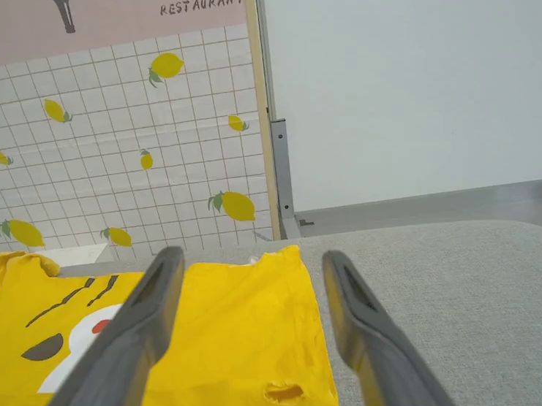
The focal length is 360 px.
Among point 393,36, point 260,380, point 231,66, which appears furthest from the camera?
point 393,36

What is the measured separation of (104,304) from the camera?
1.100ft

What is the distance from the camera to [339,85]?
1015 millimetres

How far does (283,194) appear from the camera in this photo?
3.515 ft

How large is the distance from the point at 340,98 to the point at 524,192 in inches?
26.62

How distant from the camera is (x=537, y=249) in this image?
14.61 inches

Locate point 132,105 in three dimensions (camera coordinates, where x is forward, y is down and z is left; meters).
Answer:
(0.826, -0.227, 0.322)

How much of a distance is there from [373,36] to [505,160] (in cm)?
55.6

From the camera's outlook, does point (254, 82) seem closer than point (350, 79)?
Yes

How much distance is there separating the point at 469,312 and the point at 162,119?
0.75 meters

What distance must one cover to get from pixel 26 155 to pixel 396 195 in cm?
104.8

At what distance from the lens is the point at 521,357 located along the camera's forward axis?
238mm

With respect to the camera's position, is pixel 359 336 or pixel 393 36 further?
pixel 393 36

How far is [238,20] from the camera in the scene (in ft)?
2.57

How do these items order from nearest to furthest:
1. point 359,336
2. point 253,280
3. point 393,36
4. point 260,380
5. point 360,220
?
point 359,336 → point 260,380 → point 253,280 → point 393,36 → point 360,220

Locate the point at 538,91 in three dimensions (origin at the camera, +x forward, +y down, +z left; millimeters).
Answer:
(1061, -308, -741)

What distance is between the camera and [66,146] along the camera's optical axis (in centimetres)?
84.9

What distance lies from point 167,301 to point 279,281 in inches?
10.15

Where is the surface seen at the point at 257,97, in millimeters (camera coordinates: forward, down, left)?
(845, -242, 31)

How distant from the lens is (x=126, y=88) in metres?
0.81

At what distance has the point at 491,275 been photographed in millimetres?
327

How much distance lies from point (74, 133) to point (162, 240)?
1.149ft

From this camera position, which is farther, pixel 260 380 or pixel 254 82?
pixel 254 82
